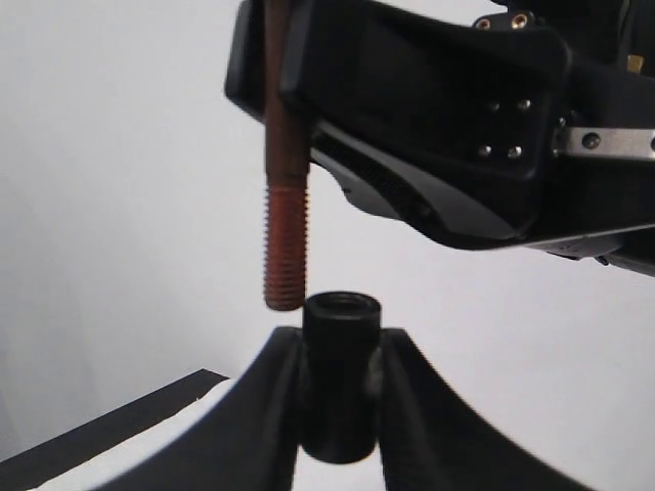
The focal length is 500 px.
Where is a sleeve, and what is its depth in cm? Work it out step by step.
Pixel: (342, 353)
Edge pixels: (341, 292), (341, 463)
Span in the image = 463 - 292 = 171 px
True span: about 3.5 cm
Depth = focal length * true span / span in the image = 500 * 3.5 / 171 = 10.2 cm
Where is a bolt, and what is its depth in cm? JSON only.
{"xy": [285, 234], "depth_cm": 8.9}
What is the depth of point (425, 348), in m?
0.720
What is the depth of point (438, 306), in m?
0.701
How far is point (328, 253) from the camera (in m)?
0.757
